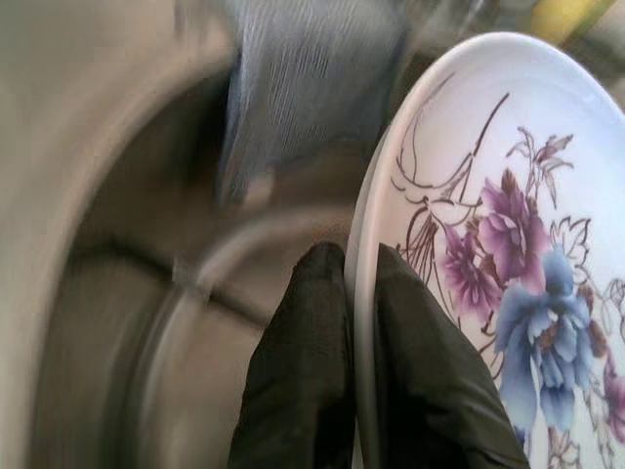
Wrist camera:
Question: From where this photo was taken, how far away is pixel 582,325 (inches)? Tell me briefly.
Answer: The range from the camera to pixel 582,325 is 5.8 inches.

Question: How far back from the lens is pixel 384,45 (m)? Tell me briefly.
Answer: From the viewpoint of this photo, pixel 384,45 is 0.231 metres away.

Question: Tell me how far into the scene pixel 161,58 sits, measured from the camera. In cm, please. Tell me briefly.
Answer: Pixel 161,58 sits 14.4 centimetres from the camera.

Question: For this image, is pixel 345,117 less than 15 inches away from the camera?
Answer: Yes.

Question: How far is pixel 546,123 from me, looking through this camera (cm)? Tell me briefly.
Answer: From the viewpoint of this photo, pixel 546,123 is 15.2 centimetres away.

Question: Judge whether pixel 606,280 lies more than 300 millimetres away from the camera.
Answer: No.

